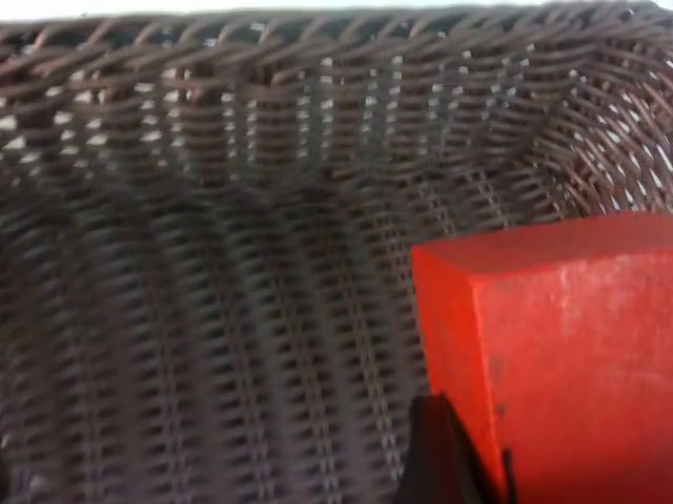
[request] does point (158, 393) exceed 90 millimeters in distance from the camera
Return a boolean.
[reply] True
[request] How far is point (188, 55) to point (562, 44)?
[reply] Approximately 121 millimeters.
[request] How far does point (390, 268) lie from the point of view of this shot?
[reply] Approximately 231 millimeters.
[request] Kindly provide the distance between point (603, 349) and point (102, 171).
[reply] Approximately 149 millimeters.
